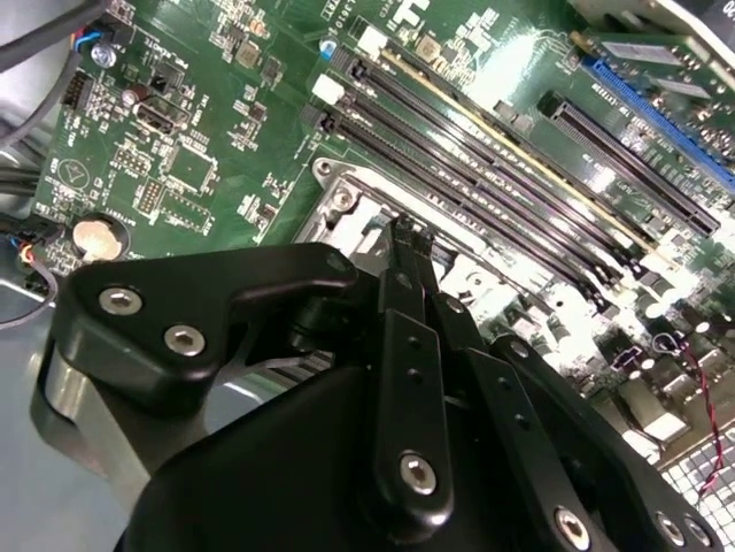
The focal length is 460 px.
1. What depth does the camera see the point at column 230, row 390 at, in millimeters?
From the viewpoint of this photo, the point at column 230, row 390 is 230 millimeters away.
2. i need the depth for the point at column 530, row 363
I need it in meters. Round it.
The point at column 530, row 363 lies at roughly 0.12 meters from the camera.
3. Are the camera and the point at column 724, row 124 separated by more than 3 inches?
Yes.
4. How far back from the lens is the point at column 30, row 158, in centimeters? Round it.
The estimated depth of the point at column 30, row 158 from the camera is 19 centimeters.
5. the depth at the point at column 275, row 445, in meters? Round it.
The point at column 275, row 445 has a depth from the camera of 0.07 meters.
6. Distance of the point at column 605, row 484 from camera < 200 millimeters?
Yes.
